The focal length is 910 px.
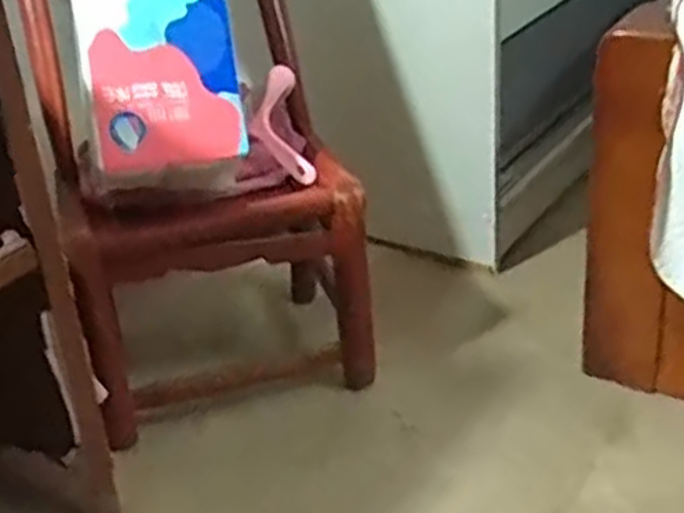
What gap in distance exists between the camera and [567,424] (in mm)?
1149

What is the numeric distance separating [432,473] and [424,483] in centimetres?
1.8

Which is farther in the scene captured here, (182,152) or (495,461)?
(495,461)

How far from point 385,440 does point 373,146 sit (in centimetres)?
53.1

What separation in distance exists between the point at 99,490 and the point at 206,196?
37.1 cm

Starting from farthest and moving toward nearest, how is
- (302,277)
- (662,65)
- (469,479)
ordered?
(302,277) → (469,479) → (662,65)

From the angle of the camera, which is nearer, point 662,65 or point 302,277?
point 662,65

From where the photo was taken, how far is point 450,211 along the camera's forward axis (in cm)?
145.6

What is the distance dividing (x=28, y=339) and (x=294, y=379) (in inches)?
17.67

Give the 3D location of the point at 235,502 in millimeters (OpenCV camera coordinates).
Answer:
(-131, 303, 1111)

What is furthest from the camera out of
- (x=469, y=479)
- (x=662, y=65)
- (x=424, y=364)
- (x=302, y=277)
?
(x=302, y=277)

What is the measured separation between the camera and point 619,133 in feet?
3.483

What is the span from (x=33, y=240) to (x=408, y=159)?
74.6 cm

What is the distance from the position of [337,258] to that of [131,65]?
1.173ft

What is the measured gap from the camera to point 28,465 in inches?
40.85

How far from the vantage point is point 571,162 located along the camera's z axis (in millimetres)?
1183

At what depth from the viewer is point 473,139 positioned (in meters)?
1.347

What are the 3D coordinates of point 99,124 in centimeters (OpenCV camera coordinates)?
(-27.3, -14.8, 101.4)

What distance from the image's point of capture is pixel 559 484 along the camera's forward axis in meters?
1.088

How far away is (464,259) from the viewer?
4.889ft

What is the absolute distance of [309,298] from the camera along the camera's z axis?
144.0 cm

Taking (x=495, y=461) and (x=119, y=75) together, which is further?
(x=495, y=461)

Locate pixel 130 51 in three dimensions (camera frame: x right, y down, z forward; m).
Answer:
(-0.240, -0.232, 1.020)
